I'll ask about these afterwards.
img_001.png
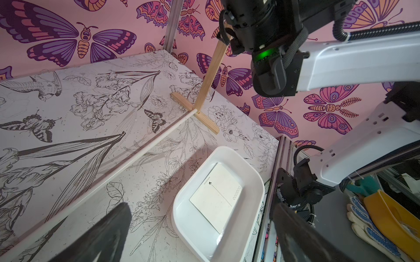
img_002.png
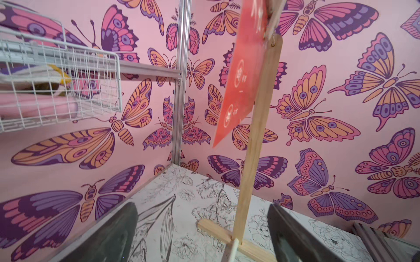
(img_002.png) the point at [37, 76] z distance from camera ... 16.5 centimeters.
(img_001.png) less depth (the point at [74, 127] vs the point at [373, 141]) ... The point at [373, 141].
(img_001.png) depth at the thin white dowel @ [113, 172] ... 31.3 centimeters.
